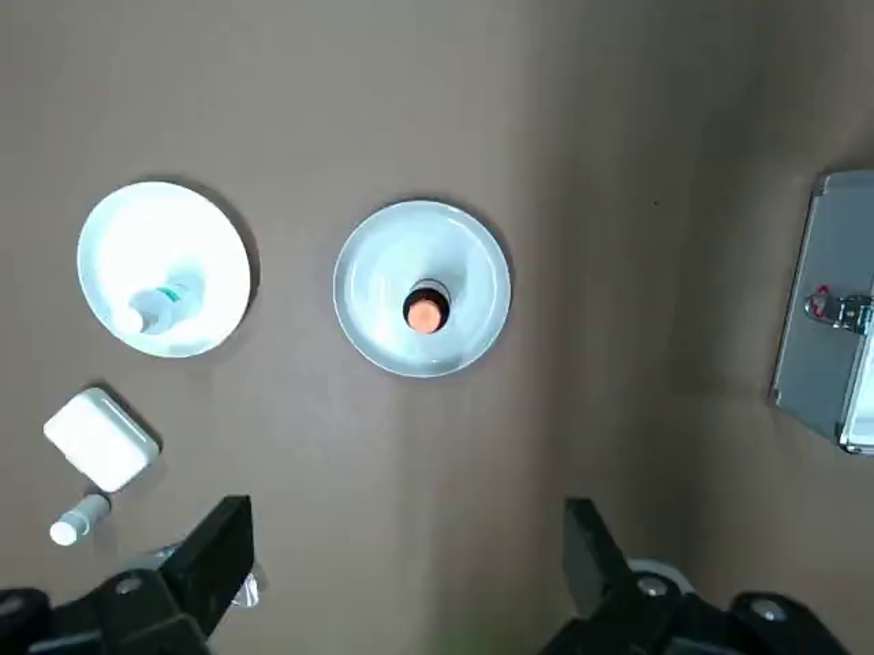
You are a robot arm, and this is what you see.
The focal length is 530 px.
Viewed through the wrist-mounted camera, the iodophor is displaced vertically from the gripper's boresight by 3.2 cm up.
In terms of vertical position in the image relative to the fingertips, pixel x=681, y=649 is further down.
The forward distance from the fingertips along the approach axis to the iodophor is 32.0 cm.
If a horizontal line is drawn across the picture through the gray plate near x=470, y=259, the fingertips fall below it.
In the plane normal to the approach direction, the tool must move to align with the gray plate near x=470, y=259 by 3.4 cm right and 7.8 cm up.
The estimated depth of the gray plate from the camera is 55.3 cm.
